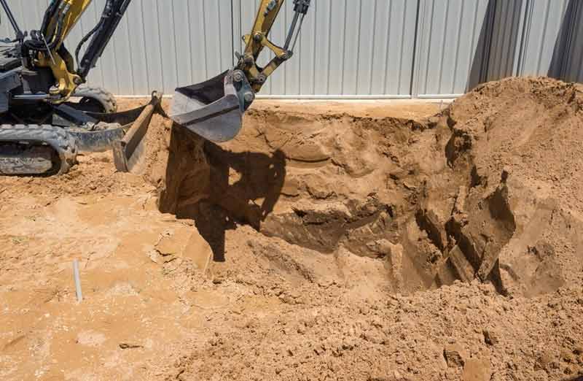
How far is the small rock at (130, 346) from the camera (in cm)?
357.4
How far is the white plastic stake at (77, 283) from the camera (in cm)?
398.6
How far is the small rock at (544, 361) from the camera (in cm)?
315.0
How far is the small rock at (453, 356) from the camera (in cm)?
325.0
